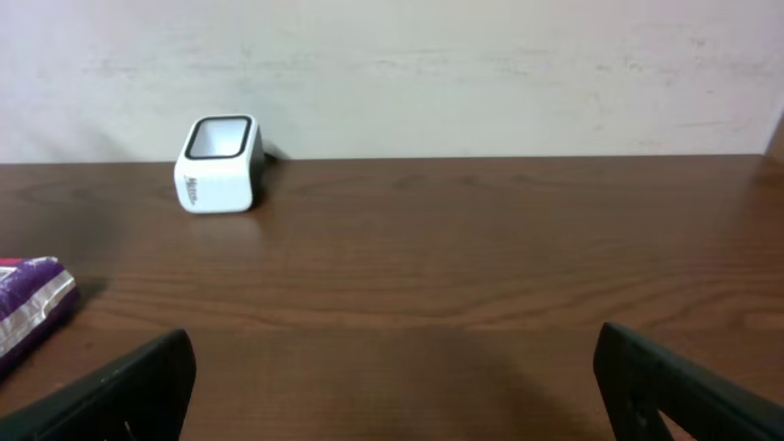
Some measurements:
- is the purple packet on the gripper's right side
(yes/no)
- No
- Distance from the jaw tips to the purple packet along the approach axis? No need to be exact. Spell it out.
- One hundred eighty-two millimetres
